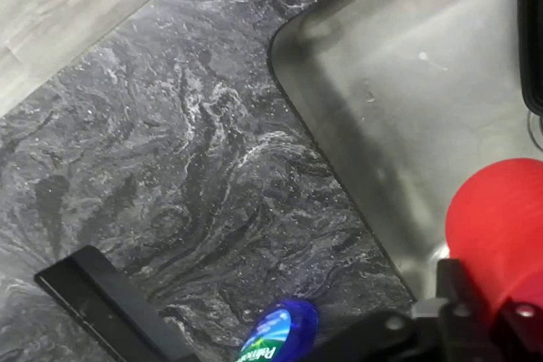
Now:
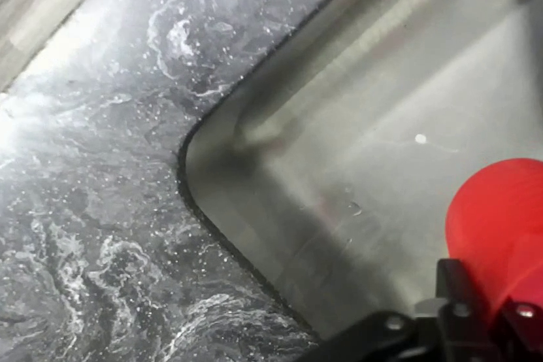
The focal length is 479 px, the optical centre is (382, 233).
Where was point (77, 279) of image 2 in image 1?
[195, 106]
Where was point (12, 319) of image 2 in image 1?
[151, 124]
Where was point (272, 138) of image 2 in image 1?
[322, 36]
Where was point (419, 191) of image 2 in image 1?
[416, 92]
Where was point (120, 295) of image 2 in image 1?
[220, 121]
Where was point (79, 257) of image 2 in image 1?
[199, 92]
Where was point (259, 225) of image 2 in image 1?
[306, 94]
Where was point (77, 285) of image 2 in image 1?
[195, 110]
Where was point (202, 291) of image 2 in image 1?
[269, 127]
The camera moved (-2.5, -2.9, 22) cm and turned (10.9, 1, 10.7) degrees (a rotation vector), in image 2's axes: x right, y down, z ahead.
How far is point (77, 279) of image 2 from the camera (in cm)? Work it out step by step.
In image 1: (195, 106)
Lens distortion: small
Corrected for the turn = (195, 106) rotated by (-10.9, -1, -10.7) degrees = (178, 235)
Disparity in x = 178 - 77 = 101 px
Pixels from centre = 178 - 382 = -204 px
Depth = (focal length * move right - pixels from centre * move ahead) / disparity = (479 * (-2.5) - (-204) * 22) / 101 = (-1197.5 - (-4488)) / 101 = 3290.5 / 101 = 32.6 cm
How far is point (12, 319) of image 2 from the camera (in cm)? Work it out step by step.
In image 1: (151, 124)
Lens distortion: small
Corrected for the turn = (151, 124) rotated by (-10.9, -1, -10.7) degrees = (137, 261)
Disparity in x = 137 - 12 = 125 px
Pixels from centre = 137 - 382 = -245 px
Depth = (focal length * move right - pixels from centre * move ahead) / disparity = (479 * (-2.5) - (-245) * 22) / 125 = (-1197.5 - (-5390)) / 125 = 4192.5 / 125 = 33.5 cm
